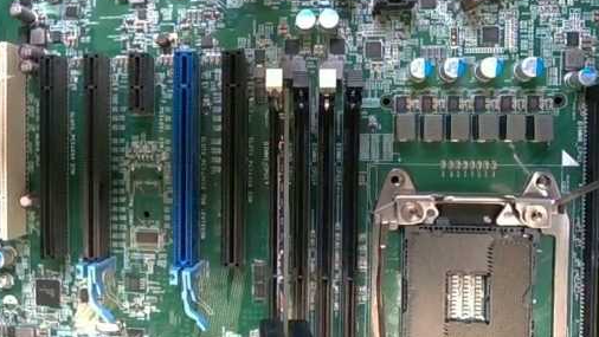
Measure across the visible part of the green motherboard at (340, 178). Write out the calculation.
Actual size ≈ 23.6 cm
Opposite edges: (27, 180), (582, 177)
Size in pixels = √((582 - 27)² + (180 - 177)²) = 555 px
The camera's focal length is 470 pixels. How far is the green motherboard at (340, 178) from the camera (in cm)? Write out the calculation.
Depth = focal length · actual size / size in pixels = 470 · 23.6 / 555 = 20.0 cm
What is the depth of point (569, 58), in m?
0.18
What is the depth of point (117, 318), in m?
0.21
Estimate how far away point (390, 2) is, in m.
0.18
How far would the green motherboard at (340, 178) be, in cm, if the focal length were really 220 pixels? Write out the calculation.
Depth = focal length · actual size / size in pixels = 220 · 23.6 / 555 = 9.4 cm
